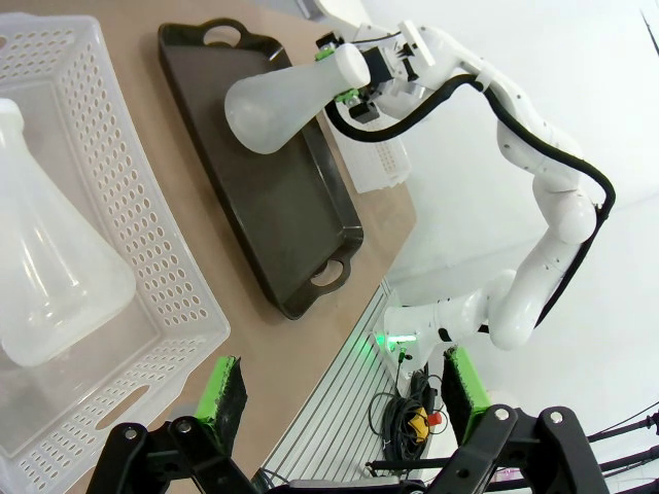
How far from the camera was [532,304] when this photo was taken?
2.531ft

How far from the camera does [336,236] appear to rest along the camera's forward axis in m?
0.618

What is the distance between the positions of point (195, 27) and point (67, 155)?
252mm

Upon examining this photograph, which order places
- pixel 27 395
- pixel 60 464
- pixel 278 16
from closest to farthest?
1. pixel 60 464
2. pixel 27 395
3. pixel 278 16

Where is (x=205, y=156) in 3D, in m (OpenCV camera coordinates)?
(-0.138, -0.105, 0.389)

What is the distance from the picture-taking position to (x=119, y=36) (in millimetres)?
322

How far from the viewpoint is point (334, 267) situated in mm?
582

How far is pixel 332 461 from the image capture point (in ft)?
2.257

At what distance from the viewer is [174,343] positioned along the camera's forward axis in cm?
28.7

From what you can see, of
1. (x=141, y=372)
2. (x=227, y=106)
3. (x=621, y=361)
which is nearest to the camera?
(x=141, y=372)

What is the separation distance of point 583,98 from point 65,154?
176.3 cm

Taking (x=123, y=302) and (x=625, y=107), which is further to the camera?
(x=625, y=107)

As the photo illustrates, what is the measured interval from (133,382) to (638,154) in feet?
6.275

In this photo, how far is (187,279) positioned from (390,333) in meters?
0.819

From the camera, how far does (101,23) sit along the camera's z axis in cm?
30.0

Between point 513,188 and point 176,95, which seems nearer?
point 176,95

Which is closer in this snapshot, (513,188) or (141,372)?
(141,372)

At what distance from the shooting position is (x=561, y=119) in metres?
1.347

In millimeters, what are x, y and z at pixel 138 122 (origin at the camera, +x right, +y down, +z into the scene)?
(-196, -132, 332)

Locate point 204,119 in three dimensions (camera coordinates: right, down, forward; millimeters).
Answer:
(-151, -159, 414)

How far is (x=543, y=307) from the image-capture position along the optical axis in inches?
30.76

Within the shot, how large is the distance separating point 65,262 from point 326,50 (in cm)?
35.1

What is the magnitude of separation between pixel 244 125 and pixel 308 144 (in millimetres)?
199
